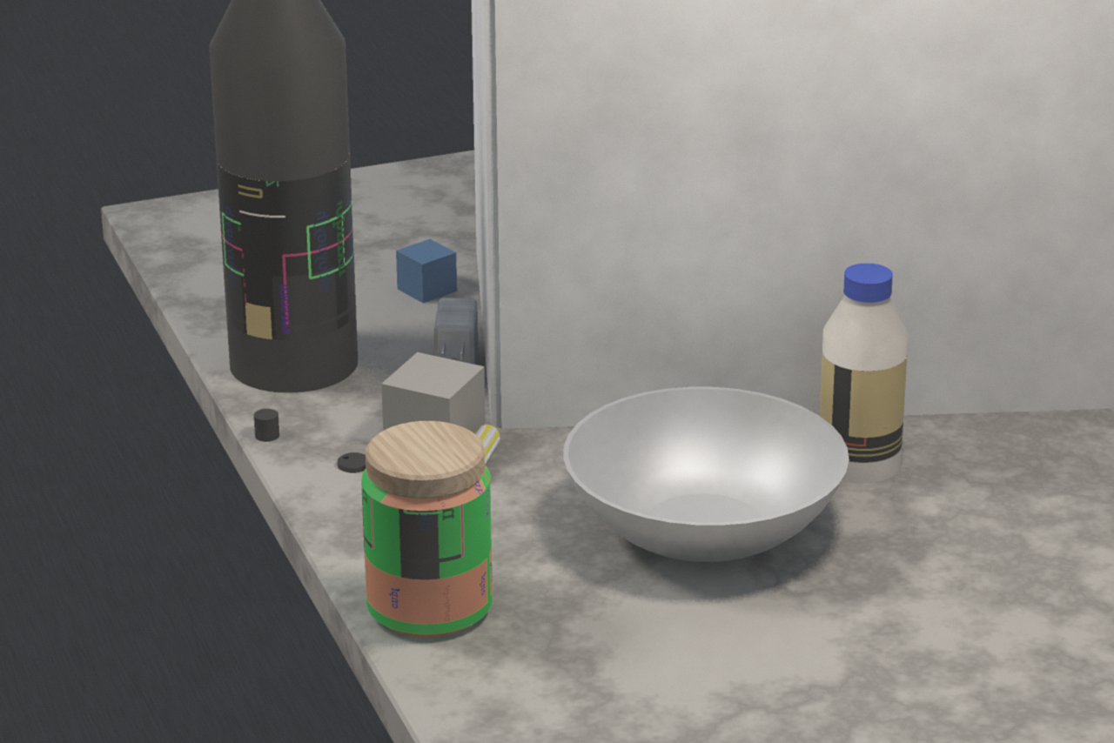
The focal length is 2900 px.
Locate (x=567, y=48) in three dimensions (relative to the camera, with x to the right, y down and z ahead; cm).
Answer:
(0.6, -19.9, 178.2)

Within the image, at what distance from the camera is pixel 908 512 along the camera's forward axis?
5.911 ft

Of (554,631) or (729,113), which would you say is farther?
(729,113)

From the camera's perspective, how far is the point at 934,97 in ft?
5.94

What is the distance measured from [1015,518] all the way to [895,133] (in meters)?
0.25

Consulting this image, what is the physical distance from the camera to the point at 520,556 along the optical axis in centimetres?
175.8

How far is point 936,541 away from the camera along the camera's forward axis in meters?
1.77

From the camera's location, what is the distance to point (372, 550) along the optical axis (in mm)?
1663

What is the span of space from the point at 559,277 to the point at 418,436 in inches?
8.88

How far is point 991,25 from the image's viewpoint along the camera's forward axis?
1.79 metres

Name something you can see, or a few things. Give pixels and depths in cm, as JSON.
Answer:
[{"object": "cap", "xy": [266, 425], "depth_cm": 188.1}, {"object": "jar", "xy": [426, 529], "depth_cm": 163.7}]

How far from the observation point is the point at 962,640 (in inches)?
65.81

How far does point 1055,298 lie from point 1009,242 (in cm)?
5.3

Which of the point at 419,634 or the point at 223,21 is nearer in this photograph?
the point at 419,634

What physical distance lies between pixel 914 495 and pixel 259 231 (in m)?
0.46

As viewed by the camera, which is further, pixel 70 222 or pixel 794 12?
pixel 70 222

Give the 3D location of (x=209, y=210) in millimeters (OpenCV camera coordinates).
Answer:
(-266, -123, 2214)

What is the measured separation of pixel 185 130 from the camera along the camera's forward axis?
13.099 feet
